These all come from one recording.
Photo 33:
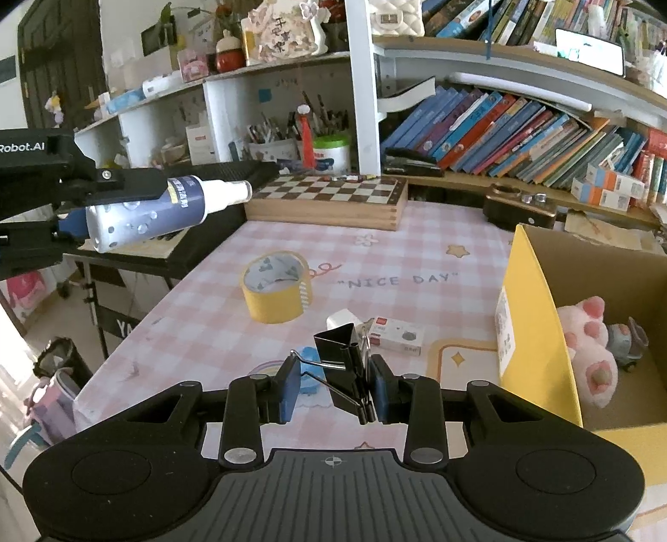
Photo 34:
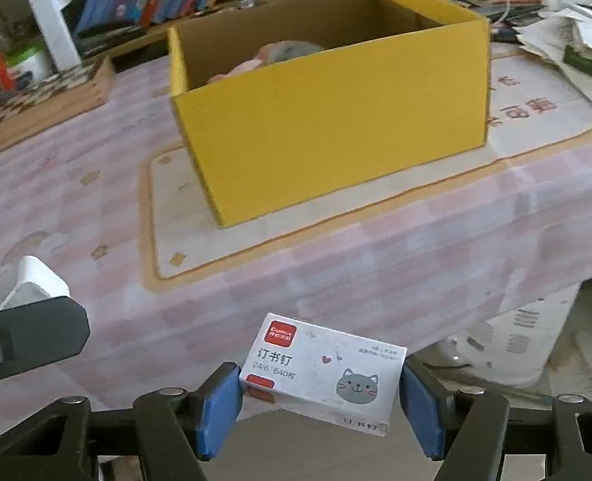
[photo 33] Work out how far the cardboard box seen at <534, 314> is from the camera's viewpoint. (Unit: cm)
19.5 centimetres
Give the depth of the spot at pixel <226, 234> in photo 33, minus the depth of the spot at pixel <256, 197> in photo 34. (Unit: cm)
20.9 centimetres
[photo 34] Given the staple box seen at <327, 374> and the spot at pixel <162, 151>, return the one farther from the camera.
the spot at pixel <162, 151>
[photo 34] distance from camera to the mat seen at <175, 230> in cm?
36.6 centimetres
